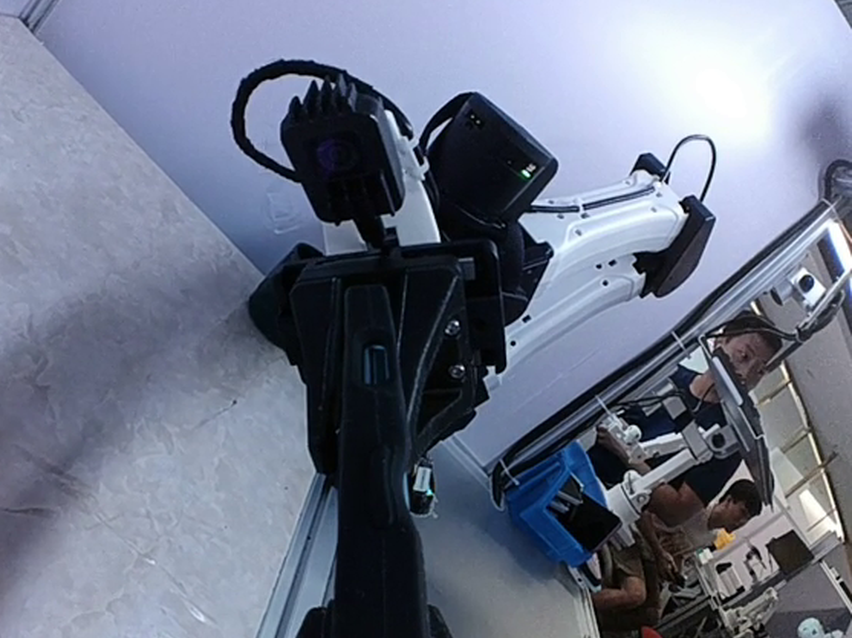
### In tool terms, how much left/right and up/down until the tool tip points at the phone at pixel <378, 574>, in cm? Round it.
right by 0 / up by 4

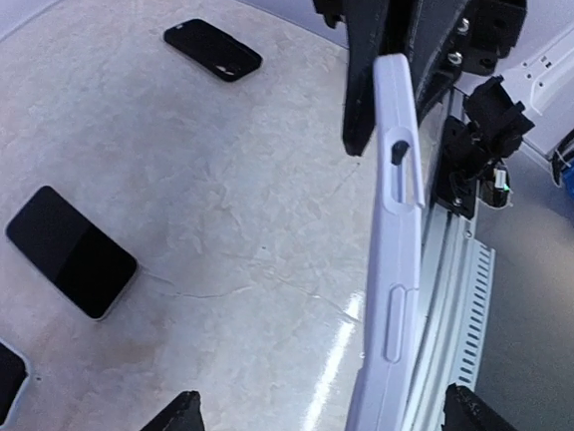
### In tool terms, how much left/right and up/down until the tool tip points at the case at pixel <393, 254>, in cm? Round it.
right by 2 / up by 4

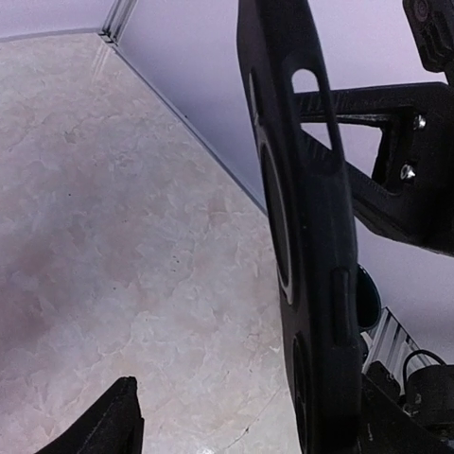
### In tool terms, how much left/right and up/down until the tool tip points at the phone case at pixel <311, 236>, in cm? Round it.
right by 1 / up by 6

